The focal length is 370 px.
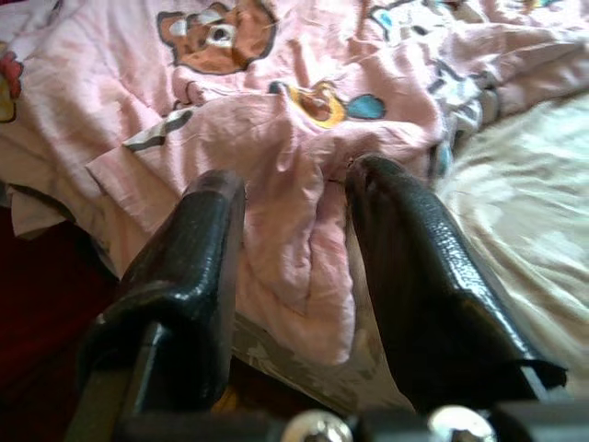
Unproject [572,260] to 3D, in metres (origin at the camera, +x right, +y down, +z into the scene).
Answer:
(0.259, 0.042, 0.335)

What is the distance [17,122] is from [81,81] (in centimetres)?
8.9

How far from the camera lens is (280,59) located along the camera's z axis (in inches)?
21.17

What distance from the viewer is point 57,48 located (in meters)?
0.427

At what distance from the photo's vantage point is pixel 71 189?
417 millimetres

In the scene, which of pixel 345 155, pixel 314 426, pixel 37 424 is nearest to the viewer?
pixel 314 426

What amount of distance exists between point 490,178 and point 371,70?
0.610 ft

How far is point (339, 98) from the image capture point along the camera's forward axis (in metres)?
0.421

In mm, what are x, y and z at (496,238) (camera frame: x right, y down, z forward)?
(198, 23, 355)

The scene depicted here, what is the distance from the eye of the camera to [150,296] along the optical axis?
0.063m

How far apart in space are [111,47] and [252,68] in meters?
0.185

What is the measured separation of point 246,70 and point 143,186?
10.10 inches

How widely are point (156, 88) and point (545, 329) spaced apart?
0.497 meters

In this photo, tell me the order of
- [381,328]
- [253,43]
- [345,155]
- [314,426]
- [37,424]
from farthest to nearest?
[37,424] → [253,43] → [345,155] → [381,328] → [314,426]

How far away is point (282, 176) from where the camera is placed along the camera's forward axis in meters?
0.341

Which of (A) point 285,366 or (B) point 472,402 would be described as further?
(A) point 285,366

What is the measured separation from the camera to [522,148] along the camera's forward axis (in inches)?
16.85

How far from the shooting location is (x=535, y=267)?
1.090 feet

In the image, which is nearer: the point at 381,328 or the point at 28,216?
the point at 381,328

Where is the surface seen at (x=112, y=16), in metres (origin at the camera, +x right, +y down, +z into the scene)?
(-0.250, -0.277, 0.512)

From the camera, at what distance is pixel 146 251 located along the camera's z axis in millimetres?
68

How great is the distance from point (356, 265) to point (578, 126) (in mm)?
353

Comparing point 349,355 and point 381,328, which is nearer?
point 381,328
